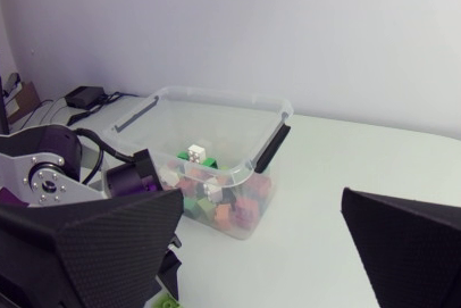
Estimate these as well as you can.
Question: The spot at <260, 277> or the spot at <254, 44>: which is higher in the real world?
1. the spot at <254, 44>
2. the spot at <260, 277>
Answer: 1

